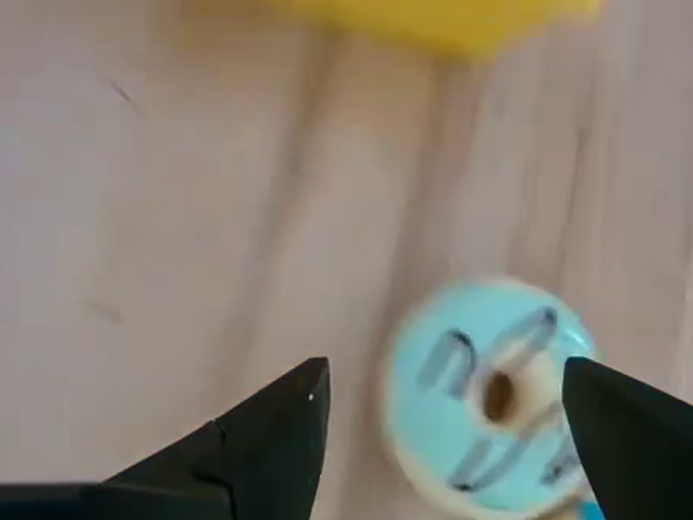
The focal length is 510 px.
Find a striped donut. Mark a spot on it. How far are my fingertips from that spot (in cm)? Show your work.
Where the fingertips would meet: at (445, 374), depth: about 11.0 cm
Striped donut: at (493, 397), depth: about 17.7 cm
Forward = object depth - fingertip depth = 17.7 - 11.0 = 6.7 cm
Right of the fingertips: about 2.3 cm
Down from the fingertips: about 2.0 cm
Straight-line distance = sqrt(forward^2 + right^2 + down^2) = sqrt(6.7^2 + 2.3^2 + 2.0^2) = 7.4 cm
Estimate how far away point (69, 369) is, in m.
0.160
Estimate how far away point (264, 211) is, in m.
0.185
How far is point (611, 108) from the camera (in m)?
0.244
